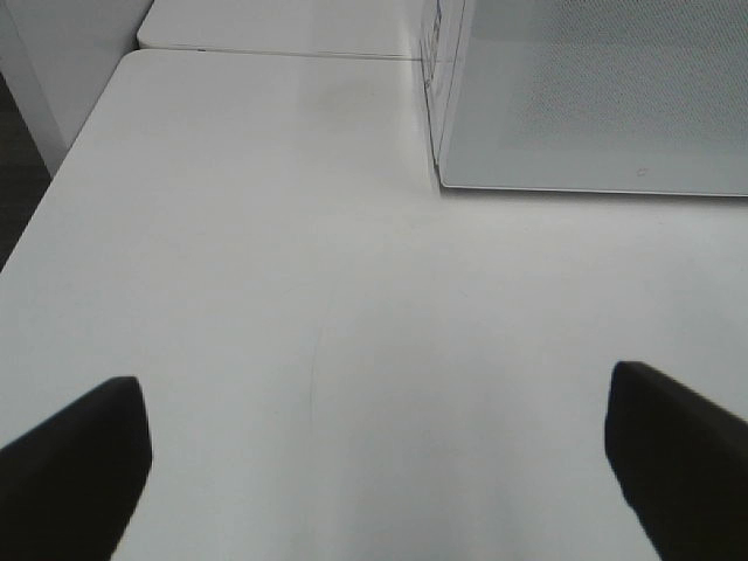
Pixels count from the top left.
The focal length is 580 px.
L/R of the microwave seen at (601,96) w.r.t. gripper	Right
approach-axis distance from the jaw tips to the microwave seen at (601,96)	14.3 in
